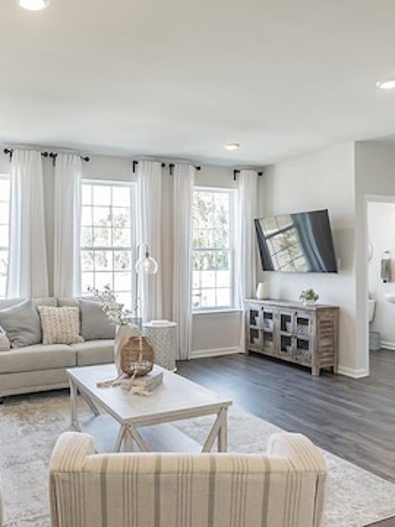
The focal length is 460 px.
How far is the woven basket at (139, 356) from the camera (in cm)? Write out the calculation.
Endpoints: (137, 336), (137, 377)
Real span ≈ 28.8 cm
Span in pixels = 377 - 336 = 41 px
Distance from the camera = focal length * real span / span in pixels = 460 * 28.8 / 41 = 323.1 cm
